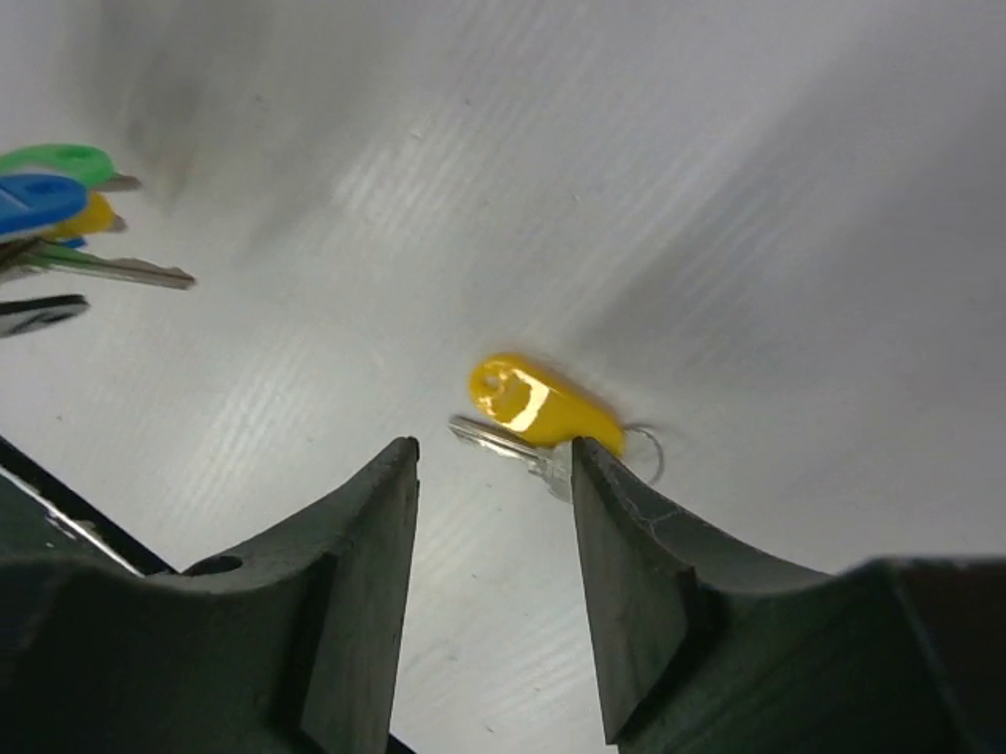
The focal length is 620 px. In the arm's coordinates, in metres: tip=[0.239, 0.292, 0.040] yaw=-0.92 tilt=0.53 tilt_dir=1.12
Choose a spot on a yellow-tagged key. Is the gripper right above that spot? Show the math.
Yellow-tagged key: pixel (519, 393)
Where the gripper would land: (522, 396)
Offset right in the picture ≈ 0.000 m
Offset up in the picture ≈ 0.001 m
Picture right, in the arm's axes = (cos(yaw), sin(yaw)) = (cos(-0.92), sin(-0.92)) = (0.606, -0.796)
Picture up, in the arm's axes = (-sin(yaw), cos(yaw)) = (0.796, 0.606)
Move = offset right × picture right + offset up × picture up = 0.000 × (0.606, -0.796) + 0.001 × (0.796, 0.606) = (0.001, 0.001) m
Goal = tip + move = (0.239, 0.292) + (0.001, 0.001) = (0.240, 0.293) m
Length of the move = √(0.001² + 0.001²) = 0.001 m
Lined up (within 0.02 m)? 0.001 < 0.02, so yes
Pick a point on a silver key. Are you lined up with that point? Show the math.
Silver key: pixel (550, 464)
Where the gripper would land: (522, 396)
Offset right in the picture ≈ 0.009 m
Offset up in the picture ≈ -0.022 m
Picture right, in the arm's axes = (cos(yaw), sin(yaw)) = (cos(-0.92), sin(-0.92)) = (0.606, -0.796)
Picture up, in the arm's axes = (-sin(yaw), cos(yaw)) = (0.796, 0.606)
Move = offset right × picture right + offset up × picture up = 0.009 × (0.606, -0.796) + (-0.022) × (0.796, 0.606) = (-0.012, -0.020) m
Goal = tip + move = (0.239, 0.292) + (-0.012, -0.020) = (0.227, 0.272) m
Length of the move = √((-0.012)² + (-0.020)²) = 0.023 m
Lined up (within 0.02 m)? 0.023 ≥ 0.02, so no
